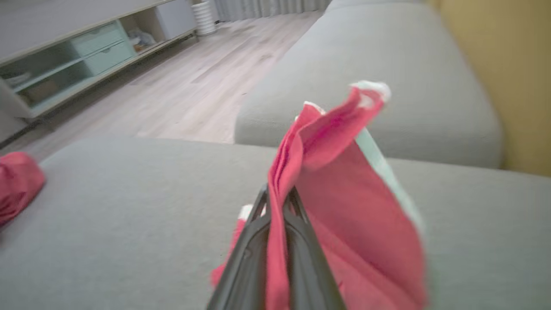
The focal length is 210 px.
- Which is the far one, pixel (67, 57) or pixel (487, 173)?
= pixel (67, 57)
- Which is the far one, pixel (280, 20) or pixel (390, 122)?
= pixel (280, 20)
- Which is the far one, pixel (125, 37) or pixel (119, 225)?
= pixel (125, 37)
